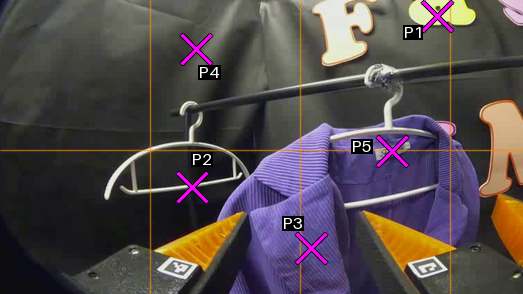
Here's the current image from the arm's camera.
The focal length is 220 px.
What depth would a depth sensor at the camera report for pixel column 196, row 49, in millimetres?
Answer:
Approximately 583 mm
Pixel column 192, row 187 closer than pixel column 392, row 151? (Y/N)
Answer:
N
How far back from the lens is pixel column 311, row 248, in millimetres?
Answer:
Approximately 171 mm
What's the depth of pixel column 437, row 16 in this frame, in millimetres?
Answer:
Approximately 383 mm
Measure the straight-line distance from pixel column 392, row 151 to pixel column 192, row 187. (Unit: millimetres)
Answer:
Approximately 364 mm
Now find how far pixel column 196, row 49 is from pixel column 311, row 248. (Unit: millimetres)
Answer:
Approximately 638 mm
